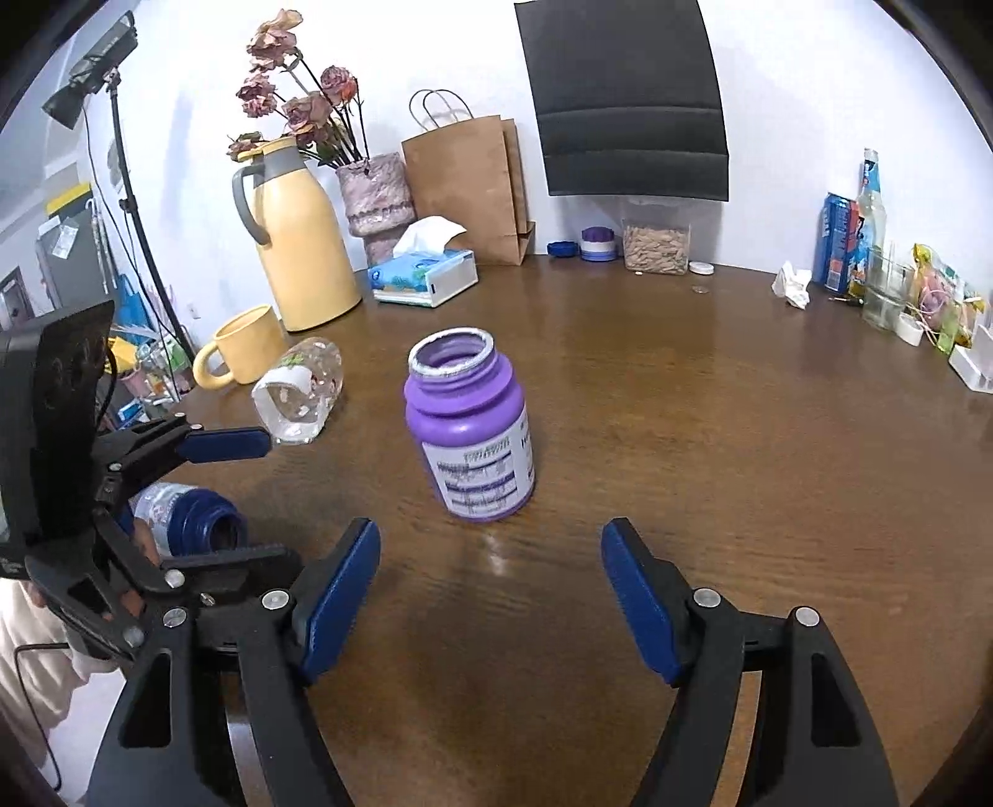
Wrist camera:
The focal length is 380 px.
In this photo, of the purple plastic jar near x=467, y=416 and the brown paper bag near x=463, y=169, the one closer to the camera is the purple plastic jar.
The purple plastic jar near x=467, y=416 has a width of 5.5 cm.
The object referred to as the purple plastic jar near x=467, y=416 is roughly 10.7 cm long.
